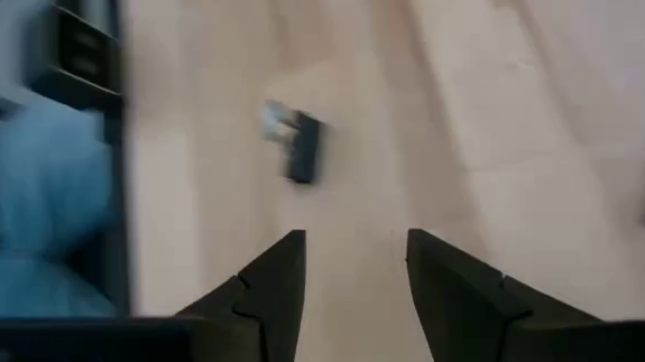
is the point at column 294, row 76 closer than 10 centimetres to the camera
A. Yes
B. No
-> B.
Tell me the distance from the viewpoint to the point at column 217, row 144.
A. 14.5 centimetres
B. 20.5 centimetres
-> B.
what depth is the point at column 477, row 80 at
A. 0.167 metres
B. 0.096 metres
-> A.
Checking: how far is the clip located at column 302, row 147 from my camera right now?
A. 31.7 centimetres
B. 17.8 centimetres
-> B.
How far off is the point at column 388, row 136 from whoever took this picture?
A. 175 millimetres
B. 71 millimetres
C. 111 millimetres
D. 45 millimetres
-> A.
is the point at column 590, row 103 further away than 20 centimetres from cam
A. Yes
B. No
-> B.
